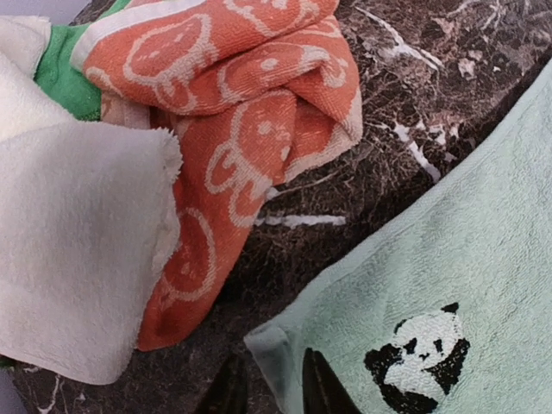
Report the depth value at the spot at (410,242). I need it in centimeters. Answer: 13.0 centimeters
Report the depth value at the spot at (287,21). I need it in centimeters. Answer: 12.5 centimeters
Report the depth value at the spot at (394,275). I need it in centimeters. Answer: 13.0 centimeters
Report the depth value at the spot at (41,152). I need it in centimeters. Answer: 7.3 centimeters
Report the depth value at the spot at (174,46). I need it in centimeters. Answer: 11.8 centimeters
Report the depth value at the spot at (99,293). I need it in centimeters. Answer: 9.6 centimeters
